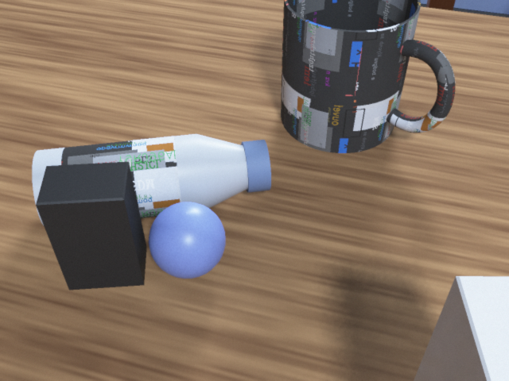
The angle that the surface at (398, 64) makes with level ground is 90°.
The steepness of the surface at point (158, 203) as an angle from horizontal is 88°.
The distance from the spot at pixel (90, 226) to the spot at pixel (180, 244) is 1.7 inches.
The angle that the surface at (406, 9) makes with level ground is 90°.
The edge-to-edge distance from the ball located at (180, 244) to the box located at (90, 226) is 0.2 inches.
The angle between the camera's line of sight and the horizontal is 45°.
